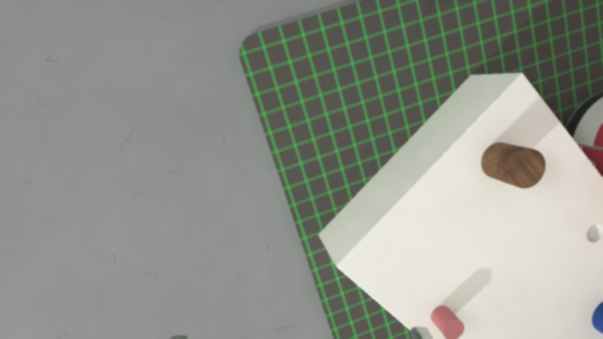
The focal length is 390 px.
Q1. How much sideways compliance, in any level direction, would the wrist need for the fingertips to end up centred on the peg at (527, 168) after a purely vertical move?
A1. ~121 millimetres.

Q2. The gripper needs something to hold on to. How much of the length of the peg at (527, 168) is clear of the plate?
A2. ~20 millimetres.

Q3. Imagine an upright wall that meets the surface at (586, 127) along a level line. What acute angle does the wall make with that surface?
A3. ~0 degrees.

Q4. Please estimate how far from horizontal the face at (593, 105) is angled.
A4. ~90 degrees.

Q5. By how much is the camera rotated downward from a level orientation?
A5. ~74 degrees.

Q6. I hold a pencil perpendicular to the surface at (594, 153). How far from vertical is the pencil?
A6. ~90 degrees.

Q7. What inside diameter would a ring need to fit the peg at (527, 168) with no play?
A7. ~18 millimetres.

